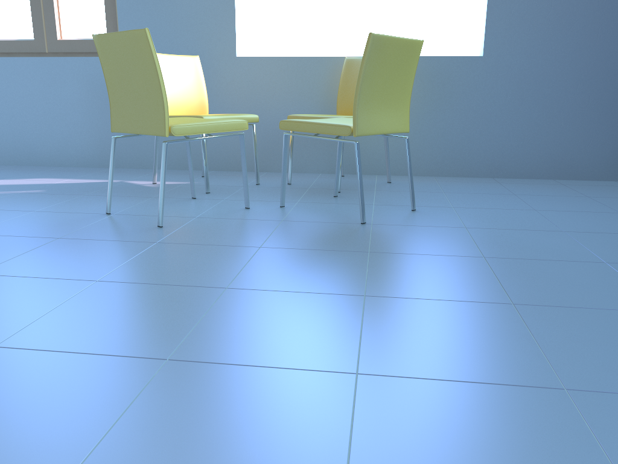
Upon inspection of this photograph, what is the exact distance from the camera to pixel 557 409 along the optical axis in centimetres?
85

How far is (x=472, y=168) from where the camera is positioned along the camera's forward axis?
129 inches

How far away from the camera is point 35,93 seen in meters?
3.55

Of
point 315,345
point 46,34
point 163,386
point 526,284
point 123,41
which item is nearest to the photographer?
point 163,386

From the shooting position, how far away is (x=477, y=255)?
1.67 metres

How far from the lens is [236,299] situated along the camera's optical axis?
1292 millimetres

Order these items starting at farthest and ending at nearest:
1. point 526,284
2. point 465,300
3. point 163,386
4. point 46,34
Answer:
1. point 46,34
2. point 526,284
3. point 465,300
4. point 163,386

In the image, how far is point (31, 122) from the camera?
3601 millimetres

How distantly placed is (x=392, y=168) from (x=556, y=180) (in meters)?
0.98

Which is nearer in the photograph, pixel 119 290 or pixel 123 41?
pixel 119 290

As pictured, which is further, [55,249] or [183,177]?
[183,177]

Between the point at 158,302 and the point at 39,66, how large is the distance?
291cm

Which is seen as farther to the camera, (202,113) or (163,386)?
(202,113)

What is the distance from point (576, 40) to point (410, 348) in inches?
107

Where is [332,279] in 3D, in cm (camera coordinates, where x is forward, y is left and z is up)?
(144, -6, -13)

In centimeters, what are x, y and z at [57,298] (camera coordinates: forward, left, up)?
(129, 61, -16)

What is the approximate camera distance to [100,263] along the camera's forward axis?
5.12 feet

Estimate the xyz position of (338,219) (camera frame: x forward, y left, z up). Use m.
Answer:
(2.14, -0.12, 0.05)

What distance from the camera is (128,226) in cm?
201

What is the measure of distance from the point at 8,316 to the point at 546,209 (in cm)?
210

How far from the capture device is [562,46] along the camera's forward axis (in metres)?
3.05

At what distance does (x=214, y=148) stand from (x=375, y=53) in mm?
1749

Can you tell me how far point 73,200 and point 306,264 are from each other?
4.72 ft
